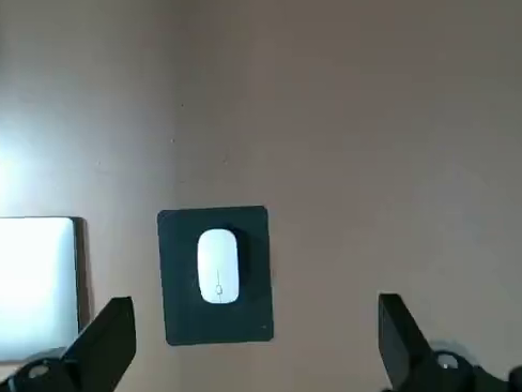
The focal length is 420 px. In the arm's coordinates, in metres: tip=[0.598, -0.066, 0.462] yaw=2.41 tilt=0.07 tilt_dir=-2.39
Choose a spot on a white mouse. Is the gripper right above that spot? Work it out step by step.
White mouse: at (218, 251)
Going straight down, the gripper lands at: (276, 174)
Error right in the image: about -0.082 m
Error up in the image: about -0.103 m
Image right, in the arm's axes = (cos(yaw), sin(yaw)) = (cos(2.41), sin(2.41)) = (-0.744, 0.668)
Image up, in the arm's axes = (-sin(yaw), cos(yaw)) = (-0.668, -0.744)
Move = error right * image right + error up * image up = -0.082 * (-0.744, 0.668) + (-0.103) * (-0.668, -0.744) = (0.130, 0.022) m
New position = tip + move = (0.598, -0.066) + (0.130, 0.022) = (0.728, -0.044) m
Distance to move = sqrt(0.130^2 + 0.022^2) = 0.132 m
Lined up (within 0.02 m)? 0.132 >= 0.02, so no
